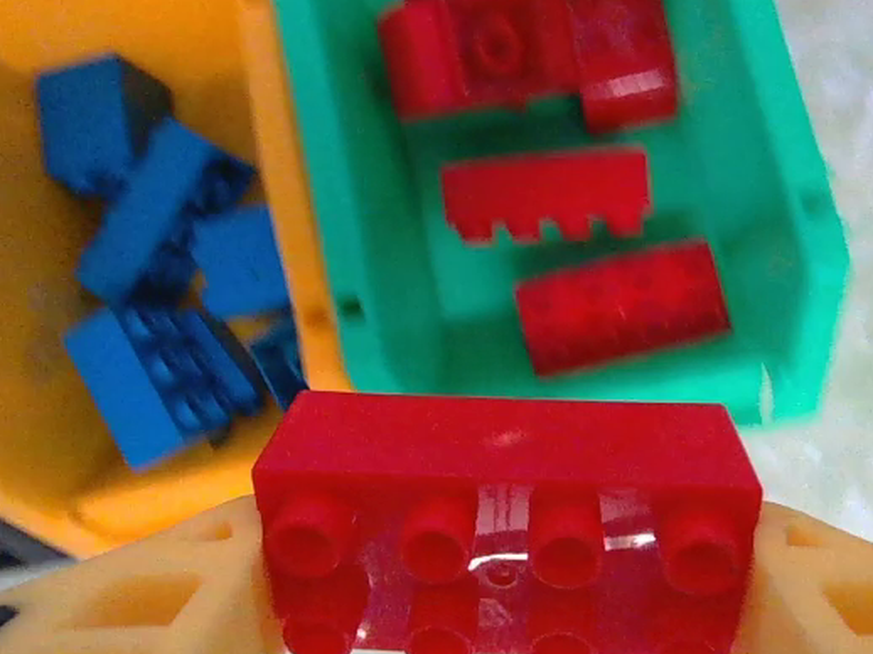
Any idea how wide the blue brick seen at [100, 105] is (millimeters)? approximately 45 millimetres
What's the z-distance of the blue brick seen at [100, 105] from the camera (millimeters)? approximately 226 millimetres
